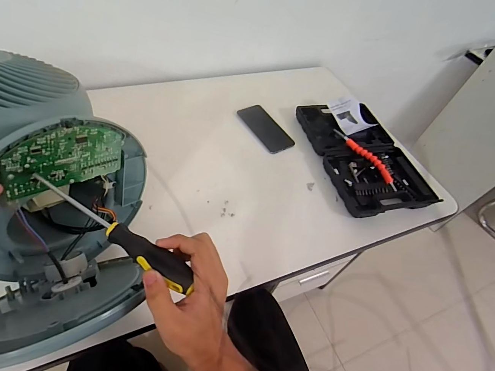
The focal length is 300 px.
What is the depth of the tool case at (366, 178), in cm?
70.3
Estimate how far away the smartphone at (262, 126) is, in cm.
74.7
